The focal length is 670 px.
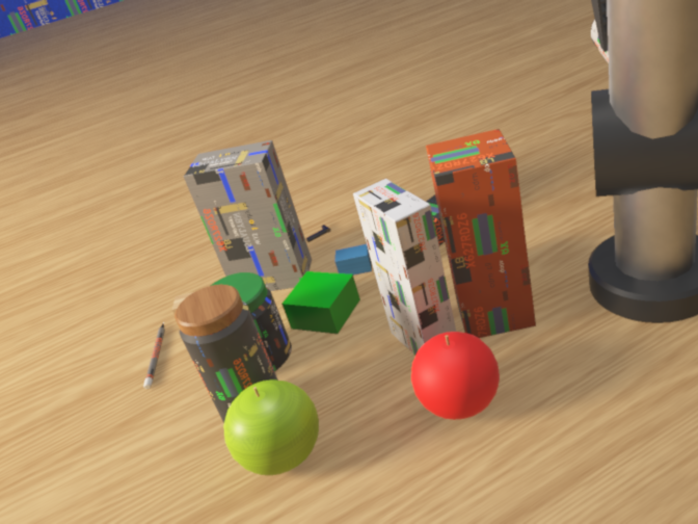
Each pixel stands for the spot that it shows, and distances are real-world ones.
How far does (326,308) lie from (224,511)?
23.9cm

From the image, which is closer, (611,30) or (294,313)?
(611,30)

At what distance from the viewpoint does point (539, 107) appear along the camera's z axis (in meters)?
1.145

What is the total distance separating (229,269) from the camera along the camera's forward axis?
853 mm

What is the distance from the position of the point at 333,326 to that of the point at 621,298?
308 millimetres

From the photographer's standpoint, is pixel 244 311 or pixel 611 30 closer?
pixel 611 30

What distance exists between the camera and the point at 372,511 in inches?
21.68

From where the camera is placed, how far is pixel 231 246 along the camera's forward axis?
0.833m

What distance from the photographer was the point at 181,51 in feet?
7.158

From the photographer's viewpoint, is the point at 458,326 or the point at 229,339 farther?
the point at 458,326

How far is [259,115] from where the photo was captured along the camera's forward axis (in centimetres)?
146.3

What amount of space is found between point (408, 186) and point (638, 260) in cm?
43.8

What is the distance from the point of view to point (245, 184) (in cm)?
78.2

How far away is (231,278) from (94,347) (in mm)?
253

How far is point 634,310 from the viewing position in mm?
643

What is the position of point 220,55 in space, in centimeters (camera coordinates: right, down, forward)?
(-38.1, -61.4, 201.0)

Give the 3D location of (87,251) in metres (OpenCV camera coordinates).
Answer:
(-0.420, -0.018, 1.101)
